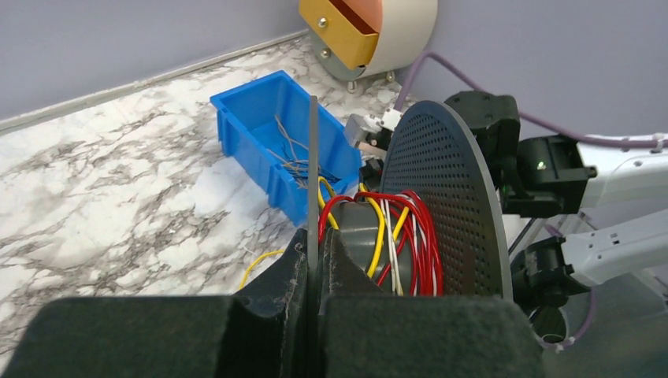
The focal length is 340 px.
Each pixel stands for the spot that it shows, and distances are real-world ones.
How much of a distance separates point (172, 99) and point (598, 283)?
78.2cm

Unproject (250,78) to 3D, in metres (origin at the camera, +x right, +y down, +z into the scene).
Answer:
(-0.192, -0.256, 0.759)

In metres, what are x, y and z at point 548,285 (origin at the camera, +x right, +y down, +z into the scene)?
(0.312, 0.136, 0.497)

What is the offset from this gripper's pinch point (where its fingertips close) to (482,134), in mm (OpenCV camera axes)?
(139, -72, 158)

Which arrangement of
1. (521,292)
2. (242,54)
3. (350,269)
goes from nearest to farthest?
(350,269) < (521,292) < (242,54)

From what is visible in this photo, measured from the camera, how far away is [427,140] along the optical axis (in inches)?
6.88

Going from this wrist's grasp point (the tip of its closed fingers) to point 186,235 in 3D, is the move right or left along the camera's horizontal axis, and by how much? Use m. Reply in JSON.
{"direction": "left", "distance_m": 0.226}

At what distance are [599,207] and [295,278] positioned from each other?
0.869 m

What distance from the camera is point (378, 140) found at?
328 mm

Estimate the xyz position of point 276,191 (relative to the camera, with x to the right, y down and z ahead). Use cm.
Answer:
(-9.5, -0.2, 54.0)

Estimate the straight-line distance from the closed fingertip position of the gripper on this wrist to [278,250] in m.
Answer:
0.415

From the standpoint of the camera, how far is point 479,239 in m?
0.125

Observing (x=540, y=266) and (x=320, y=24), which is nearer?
(x=540, y=266)

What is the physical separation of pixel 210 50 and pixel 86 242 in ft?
1.571

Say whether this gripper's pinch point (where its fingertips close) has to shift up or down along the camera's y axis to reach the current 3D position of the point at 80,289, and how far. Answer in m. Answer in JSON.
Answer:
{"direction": "down", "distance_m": 0.110}

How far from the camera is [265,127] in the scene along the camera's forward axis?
0.675 meters

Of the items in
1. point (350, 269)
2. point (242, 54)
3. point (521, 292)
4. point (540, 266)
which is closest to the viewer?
point (350, 269)

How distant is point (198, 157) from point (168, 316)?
0.626 metres

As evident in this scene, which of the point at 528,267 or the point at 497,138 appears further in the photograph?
the point at 528,267

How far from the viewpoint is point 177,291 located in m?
0.479

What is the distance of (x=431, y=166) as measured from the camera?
0.550ft

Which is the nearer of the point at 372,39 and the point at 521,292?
the point at 521,292

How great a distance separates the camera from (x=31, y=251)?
0.462 meters

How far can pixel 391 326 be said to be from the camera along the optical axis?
0.105ft

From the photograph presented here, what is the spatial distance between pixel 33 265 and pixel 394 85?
78.7 centimetres

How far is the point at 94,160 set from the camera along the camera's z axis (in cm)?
56.0

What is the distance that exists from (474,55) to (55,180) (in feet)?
2.713
